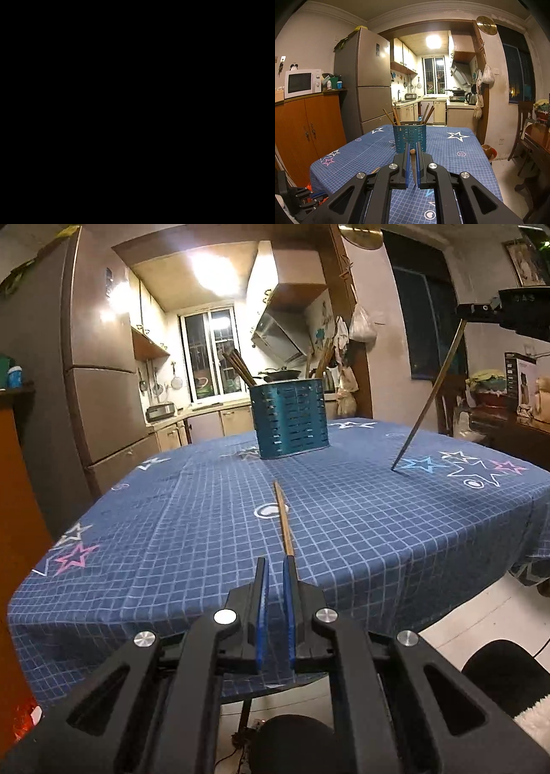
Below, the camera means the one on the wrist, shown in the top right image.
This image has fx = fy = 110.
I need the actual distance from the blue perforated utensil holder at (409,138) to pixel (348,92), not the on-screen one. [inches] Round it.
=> approximately 37 in
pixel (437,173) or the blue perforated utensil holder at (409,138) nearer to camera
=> pixel (437,173)
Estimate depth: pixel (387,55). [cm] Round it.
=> approximately 122 cm
